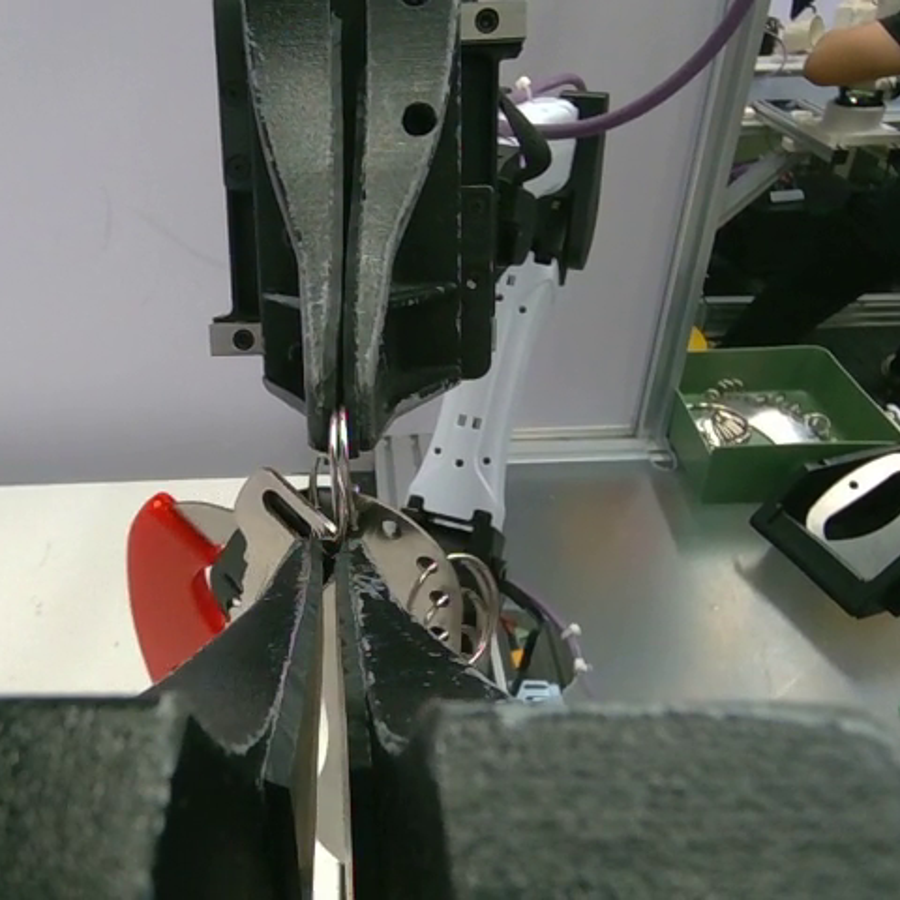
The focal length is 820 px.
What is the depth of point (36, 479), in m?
0.907
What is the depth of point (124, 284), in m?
0.775
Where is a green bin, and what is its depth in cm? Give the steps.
Location: (734, 473)
Edges: (669, 429), (886, 418)
Size in pixels = sqrt((886 - 669)**2 + (429 - 418)**2) = 217 px
Physical size ~ 20.4 cm
Depth = focal length * physical size / size in pixels = 820 * 20.4 / 217 = 77.1 cm
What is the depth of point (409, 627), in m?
0.099
